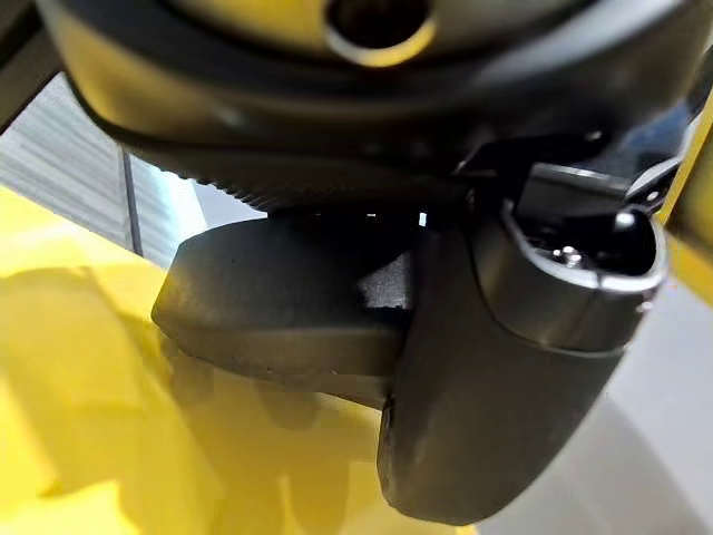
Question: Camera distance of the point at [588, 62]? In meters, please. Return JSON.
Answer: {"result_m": 0.042}

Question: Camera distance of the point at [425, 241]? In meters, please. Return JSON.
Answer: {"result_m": 0.069}

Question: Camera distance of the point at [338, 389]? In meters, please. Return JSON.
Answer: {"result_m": 0.091}

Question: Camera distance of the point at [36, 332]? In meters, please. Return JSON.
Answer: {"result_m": 0.094}

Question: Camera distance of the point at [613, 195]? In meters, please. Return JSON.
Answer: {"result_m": 0.053}

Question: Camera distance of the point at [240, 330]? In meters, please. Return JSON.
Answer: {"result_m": 0.087}

